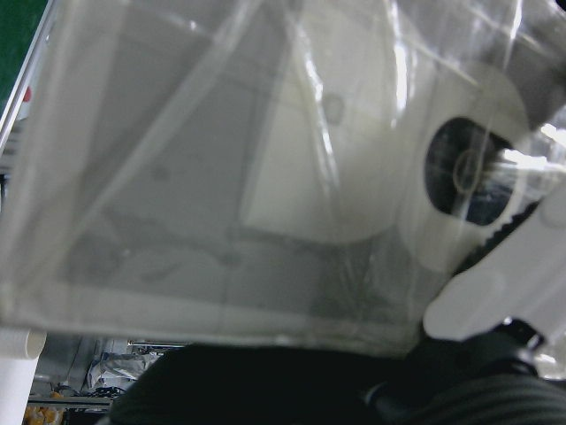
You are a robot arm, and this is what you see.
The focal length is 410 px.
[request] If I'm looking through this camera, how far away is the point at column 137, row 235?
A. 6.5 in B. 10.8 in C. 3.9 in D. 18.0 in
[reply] A
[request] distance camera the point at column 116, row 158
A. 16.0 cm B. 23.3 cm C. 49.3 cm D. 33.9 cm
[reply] A
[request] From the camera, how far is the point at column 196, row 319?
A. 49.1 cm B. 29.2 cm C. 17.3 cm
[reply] C
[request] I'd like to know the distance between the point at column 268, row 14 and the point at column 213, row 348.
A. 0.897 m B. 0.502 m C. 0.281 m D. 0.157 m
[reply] D
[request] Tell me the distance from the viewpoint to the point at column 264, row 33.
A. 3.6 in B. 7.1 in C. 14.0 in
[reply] B
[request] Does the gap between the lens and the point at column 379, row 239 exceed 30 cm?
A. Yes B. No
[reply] B
